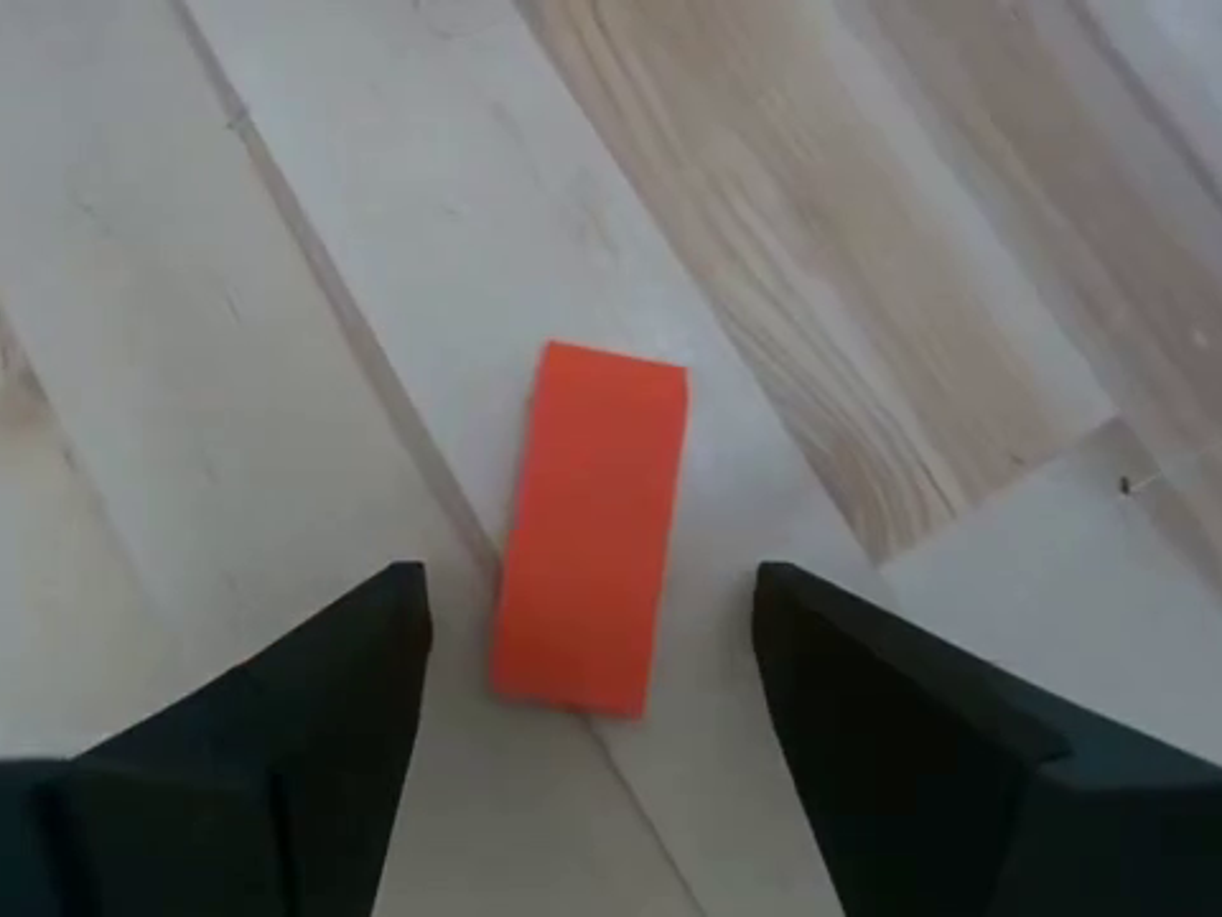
What is the length of the small orange-red block eraser at (586, 556) at its widest or tallest, whichever is longer?
(A) 12 millimetres (B) 6 millimetres (C) 44 millimetres (D) 23 millimetres
(C)
the small orange-red block eraser at (586, 556) how wide
19 millimetres.
Depth of the small orange-red block eraser at (586, 556) from the viewer?
(A) 154 millimetres (B) 234 millimetres (C) 102 millimetres (D) 67 millimetres
(C)
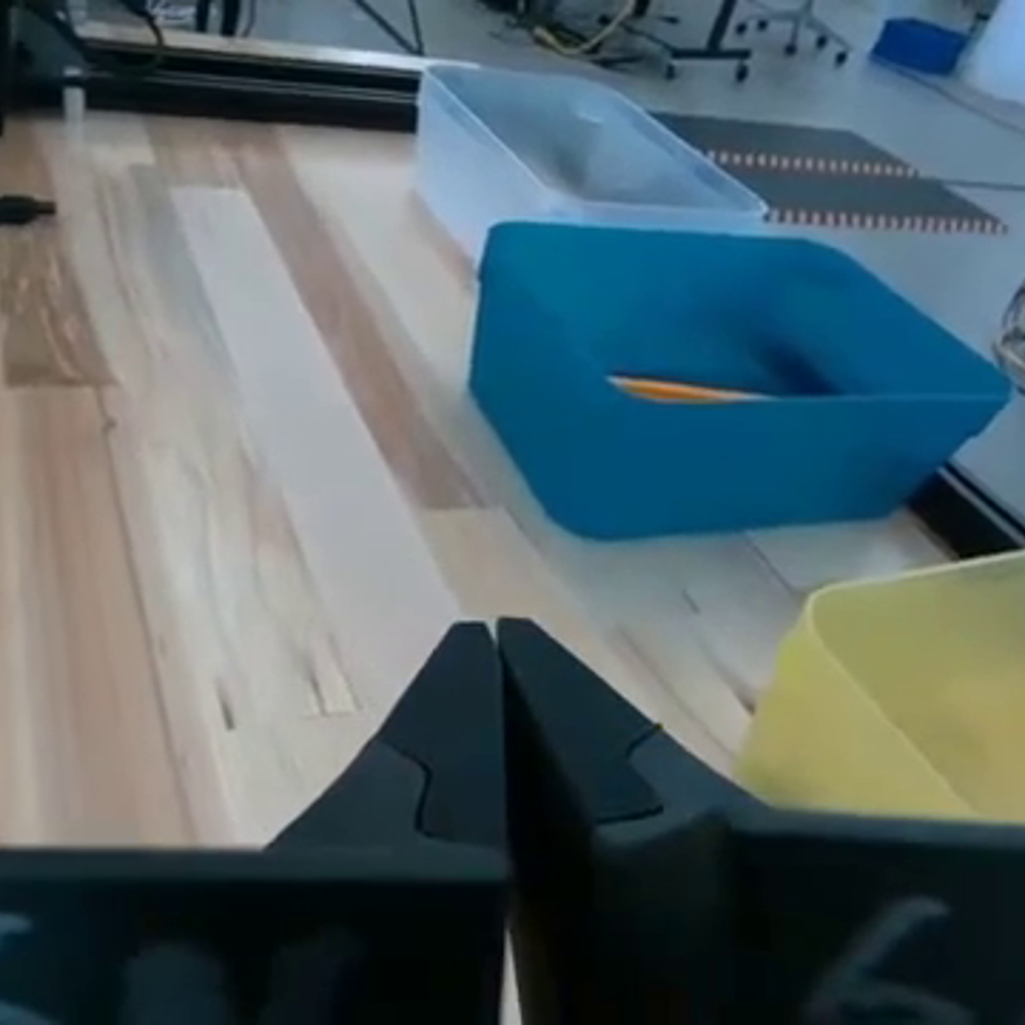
the blue bin at (724, 311) how wide
(A) 320 millimetres (B) 199 millimetres (C) 124 millimetres
(B)
Depth of the blue bin at (724, 311) from the viewer?
(A) 106 millimetres (B) 440 millimetres (C) 216 millimetres
(B)
